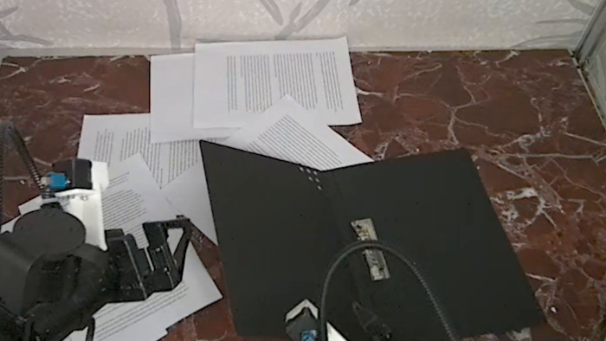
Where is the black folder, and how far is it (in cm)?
(415, 239), 99.6 cm
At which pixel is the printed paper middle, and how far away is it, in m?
(106, 140), 1.105 m
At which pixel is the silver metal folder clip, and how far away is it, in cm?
(363, 227), 99.5 cm
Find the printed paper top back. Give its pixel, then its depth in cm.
(236, 82), 119.1 cm
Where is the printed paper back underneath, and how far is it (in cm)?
(172, 79), 118.9 cm
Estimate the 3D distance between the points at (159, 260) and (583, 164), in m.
0.81
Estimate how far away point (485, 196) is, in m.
1.04
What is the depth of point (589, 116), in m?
1.16
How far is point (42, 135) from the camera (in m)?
1.12
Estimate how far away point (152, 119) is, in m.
1.13
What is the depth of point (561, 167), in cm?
107.8
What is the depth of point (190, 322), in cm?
90.2
